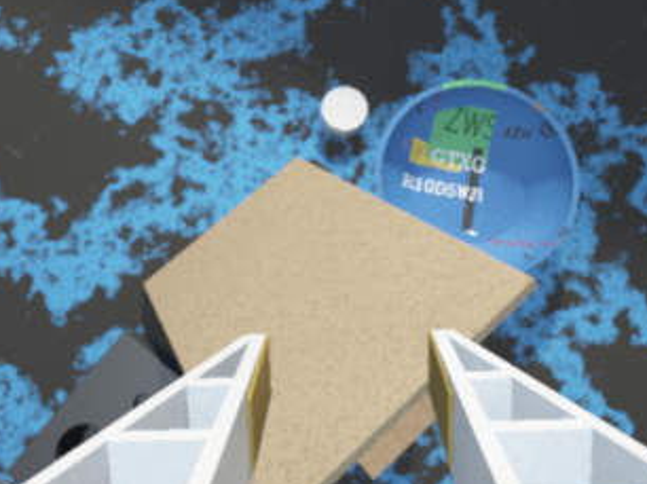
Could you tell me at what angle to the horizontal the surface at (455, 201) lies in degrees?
0
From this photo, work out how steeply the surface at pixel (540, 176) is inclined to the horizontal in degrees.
42
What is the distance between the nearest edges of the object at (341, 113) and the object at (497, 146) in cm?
2
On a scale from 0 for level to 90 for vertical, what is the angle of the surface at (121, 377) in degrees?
0
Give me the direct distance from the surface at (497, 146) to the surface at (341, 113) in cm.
10
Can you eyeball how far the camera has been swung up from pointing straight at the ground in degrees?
10
